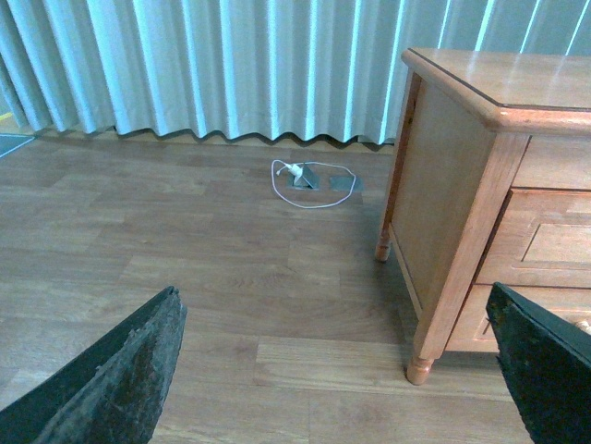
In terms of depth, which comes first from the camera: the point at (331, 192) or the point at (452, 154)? The point at (452, 154), by the look of it.
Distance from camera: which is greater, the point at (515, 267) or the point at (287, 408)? the point at (287, 408)
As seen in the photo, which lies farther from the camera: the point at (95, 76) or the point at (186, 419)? Probably the point at (95, 76).
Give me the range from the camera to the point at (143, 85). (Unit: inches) Approximately 58 inches.
